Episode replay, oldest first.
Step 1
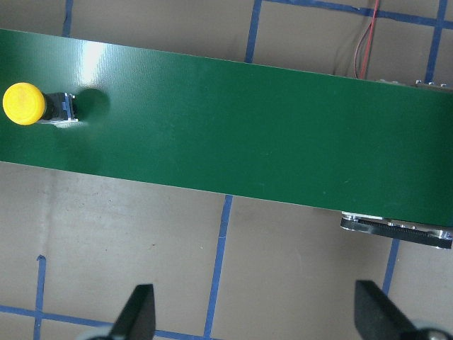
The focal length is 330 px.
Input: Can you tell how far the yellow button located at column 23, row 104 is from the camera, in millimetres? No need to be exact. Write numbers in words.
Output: three hundred nine millimetres
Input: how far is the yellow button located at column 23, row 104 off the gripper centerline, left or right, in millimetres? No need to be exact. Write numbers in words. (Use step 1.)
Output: left: two hundred five millimetres
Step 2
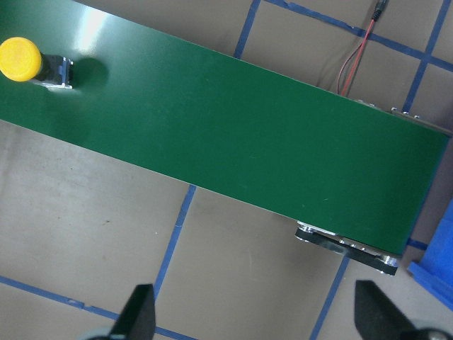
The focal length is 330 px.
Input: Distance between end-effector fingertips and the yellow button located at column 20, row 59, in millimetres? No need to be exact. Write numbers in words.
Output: two hundred ninety millimetres
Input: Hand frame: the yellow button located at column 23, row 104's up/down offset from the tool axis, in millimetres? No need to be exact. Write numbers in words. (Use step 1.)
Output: up: one hundred two millimetres
